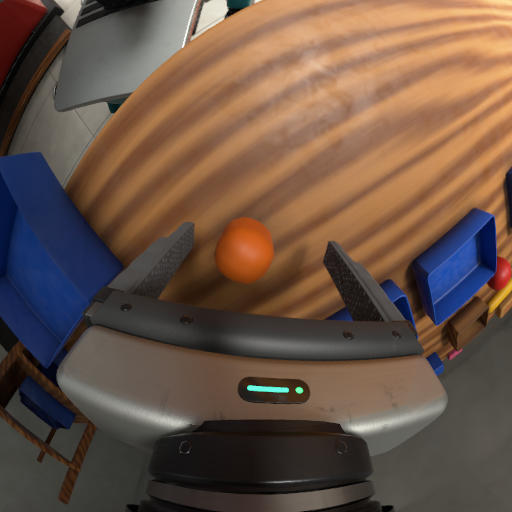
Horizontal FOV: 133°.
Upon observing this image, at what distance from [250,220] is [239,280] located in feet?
0.221

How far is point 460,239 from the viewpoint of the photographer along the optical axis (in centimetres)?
23.3

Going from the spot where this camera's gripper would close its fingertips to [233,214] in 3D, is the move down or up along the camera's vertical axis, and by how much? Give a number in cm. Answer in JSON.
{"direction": "up", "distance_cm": 3.9}

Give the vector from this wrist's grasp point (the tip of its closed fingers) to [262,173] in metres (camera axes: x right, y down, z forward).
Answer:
(0.003, -0.085, 0.039)

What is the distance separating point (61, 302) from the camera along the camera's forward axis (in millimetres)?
345

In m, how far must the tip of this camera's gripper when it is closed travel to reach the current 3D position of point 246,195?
0.081

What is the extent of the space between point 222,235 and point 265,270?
0.055 meters

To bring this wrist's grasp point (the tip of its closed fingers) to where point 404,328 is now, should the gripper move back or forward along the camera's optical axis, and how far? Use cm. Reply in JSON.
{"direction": "back", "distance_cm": 13.0}

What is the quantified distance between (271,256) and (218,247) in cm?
5.2

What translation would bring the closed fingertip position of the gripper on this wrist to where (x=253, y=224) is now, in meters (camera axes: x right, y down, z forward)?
(-0.007, -0.020, 0.019)

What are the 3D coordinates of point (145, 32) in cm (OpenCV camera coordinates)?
(-22.2, -45.0, 23.5)

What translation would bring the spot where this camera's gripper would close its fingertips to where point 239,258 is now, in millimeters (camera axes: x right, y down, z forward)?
(-20, 15, -7)

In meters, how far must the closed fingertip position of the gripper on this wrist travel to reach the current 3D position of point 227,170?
0.104

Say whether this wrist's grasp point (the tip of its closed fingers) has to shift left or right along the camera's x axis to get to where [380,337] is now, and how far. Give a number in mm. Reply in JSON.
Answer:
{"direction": "right", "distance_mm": 44}

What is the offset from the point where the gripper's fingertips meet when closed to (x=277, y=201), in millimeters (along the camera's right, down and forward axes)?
(21, -53, 53)

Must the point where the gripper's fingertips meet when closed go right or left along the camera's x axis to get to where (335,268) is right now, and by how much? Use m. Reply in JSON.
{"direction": "right", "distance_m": 0.063}

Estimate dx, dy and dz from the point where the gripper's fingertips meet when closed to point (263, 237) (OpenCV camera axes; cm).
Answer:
(0.3, -0.5, 0.5)

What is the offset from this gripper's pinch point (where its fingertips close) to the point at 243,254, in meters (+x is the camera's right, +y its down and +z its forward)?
(-0.016, 0.011, -0.008)

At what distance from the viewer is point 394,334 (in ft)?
0.241

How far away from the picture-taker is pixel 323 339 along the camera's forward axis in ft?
0.230
